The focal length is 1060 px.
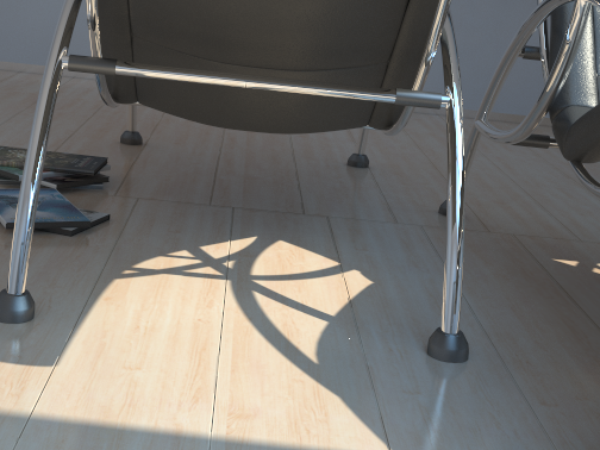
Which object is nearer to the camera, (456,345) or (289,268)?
(456,345)

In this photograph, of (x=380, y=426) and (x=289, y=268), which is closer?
(x=380, y=426)

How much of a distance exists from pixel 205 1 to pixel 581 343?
3.18 feet

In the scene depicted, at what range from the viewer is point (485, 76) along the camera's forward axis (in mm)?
5040

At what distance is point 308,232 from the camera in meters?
2.62

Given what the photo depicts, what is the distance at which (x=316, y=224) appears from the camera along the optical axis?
8.88ft

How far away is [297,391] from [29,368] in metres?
0.41

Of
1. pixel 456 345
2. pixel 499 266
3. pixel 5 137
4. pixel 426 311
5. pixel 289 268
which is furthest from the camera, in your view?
pixel 5 137

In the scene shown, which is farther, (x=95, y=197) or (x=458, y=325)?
(x=95, y=197)

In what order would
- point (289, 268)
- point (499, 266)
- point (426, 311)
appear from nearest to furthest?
1. point (426, 311)
2. point (289, 268)
3. point (499, 266)

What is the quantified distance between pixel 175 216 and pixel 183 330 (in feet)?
2.63

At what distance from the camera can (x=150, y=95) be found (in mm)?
2378

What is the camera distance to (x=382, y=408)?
163 centimetres

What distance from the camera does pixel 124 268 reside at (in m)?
2.17

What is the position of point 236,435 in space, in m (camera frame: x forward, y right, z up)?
(1.49, -0.09, -0.29)

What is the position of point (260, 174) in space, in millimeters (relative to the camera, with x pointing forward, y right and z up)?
(3242, -123, 156)

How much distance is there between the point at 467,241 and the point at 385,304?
641 millimetres

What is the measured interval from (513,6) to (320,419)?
377 cm

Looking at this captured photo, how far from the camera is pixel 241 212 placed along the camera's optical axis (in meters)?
2.74

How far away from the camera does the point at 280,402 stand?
5.29ft

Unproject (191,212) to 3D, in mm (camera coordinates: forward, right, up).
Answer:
(2685, -276, 33)

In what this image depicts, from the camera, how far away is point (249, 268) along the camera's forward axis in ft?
7.44

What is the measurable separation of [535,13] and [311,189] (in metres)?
1.05
